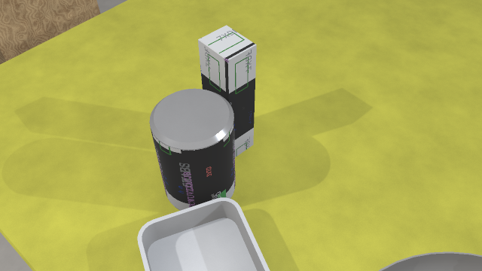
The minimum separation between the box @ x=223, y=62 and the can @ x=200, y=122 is 1.0 centimetres.
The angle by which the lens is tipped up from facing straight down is 42 degrees.
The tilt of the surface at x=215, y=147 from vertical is 1 degree.
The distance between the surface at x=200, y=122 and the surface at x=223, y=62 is 5.8 centimetres.
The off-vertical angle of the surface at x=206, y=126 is 90 degrees.
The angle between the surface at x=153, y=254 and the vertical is 90 degrees.
